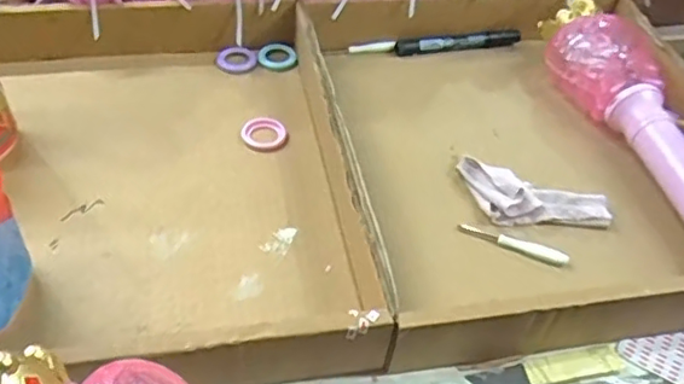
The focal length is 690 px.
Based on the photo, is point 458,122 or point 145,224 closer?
point 145,224

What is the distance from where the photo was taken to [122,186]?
53.8 centimetres

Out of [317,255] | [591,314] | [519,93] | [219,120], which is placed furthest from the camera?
[519,93]

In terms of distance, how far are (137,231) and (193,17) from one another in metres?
0.23

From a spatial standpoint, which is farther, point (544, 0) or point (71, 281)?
point (544, 0)

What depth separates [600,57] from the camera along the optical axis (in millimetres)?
622

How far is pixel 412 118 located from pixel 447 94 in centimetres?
5.1

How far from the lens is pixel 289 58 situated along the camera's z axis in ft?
2.19

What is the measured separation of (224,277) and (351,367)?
11.1cm

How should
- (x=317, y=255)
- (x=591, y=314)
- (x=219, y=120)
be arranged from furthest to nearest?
1. (x=219, y=120)
2. (x=317, y=255)
3. (x=591, y=314)

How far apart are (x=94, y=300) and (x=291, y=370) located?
143 millimetres

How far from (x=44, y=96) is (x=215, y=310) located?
10.85 inches

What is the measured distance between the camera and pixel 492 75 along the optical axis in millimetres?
686

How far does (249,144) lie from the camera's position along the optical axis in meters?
0.58

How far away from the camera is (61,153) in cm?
56.0

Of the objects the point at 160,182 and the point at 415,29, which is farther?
the point at 415,29

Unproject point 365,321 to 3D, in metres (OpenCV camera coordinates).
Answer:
(0.014, 0.077, 0.409)

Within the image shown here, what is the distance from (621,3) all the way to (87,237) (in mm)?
569

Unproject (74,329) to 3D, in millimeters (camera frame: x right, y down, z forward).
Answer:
(-175, 90, 451)

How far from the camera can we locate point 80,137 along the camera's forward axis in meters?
0.57

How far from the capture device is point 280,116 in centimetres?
61.0

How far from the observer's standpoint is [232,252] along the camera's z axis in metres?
0.50

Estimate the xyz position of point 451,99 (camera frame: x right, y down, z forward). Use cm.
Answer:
(10.4, -8.7, 65.4)
